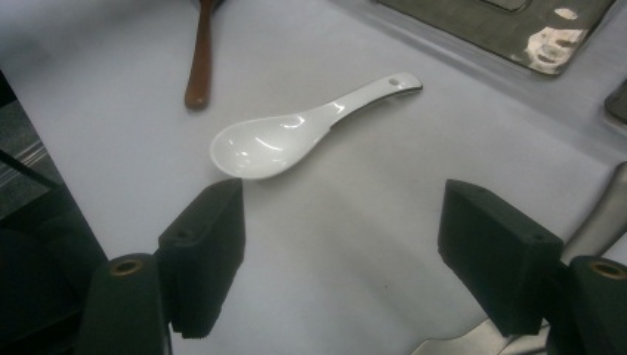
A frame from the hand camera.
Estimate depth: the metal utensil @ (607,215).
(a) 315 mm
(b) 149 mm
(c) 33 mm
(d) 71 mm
(b) 149 mm
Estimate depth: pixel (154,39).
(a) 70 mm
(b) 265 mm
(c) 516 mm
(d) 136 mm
(b) 265 mm
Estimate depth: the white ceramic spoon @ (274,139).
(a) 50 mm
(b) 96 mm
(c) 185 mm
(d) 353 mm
(c) 185 mm
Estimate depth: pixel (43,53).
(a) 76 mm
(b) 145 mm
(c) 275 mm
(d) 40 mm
(c) 275 mm
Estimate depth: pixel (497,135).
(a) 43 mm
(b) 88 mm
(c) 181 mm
(c) 181 mm
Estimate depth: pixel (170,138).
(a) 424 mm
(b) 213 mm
(b) 213 mm
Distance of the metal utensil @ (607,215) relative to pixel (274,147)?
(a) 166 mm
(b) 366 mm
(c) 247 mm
(a) 166 mm
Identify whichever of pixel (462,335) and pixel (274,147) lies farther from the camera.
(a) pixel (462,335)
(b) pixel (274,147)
(b) pixel (274,147)
